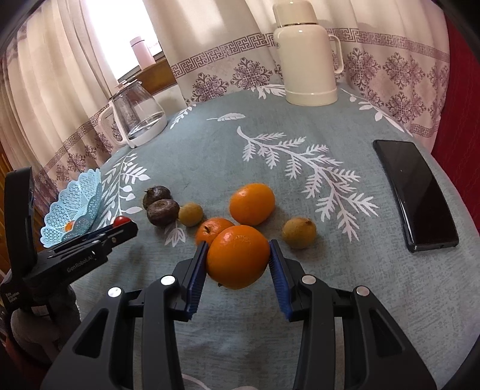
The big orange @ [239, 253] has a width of 3.4 centimeters.
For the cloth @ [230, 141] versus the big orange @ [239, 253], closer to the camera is the big orange.
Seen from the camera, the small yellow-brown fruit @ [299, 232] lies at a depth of 13.8 centimeters.
